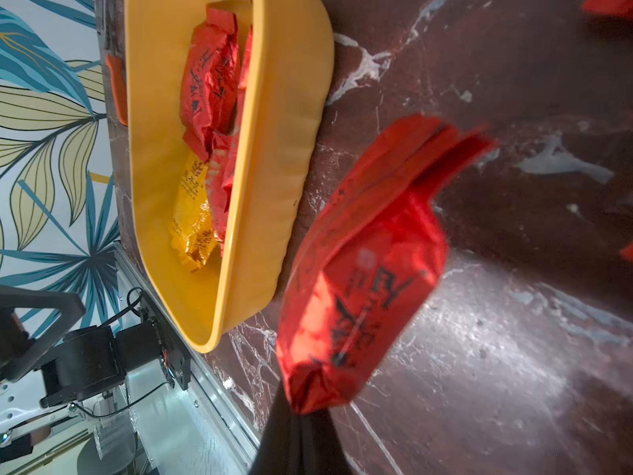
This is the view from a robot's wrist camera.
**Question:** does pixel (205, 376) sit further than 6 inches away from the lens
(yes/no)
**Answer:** Yes

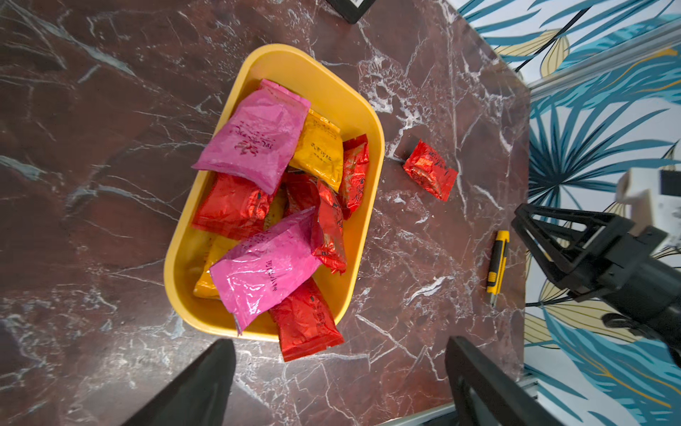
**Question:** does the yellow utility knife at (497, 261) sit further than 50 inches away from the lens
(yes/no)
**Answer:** No

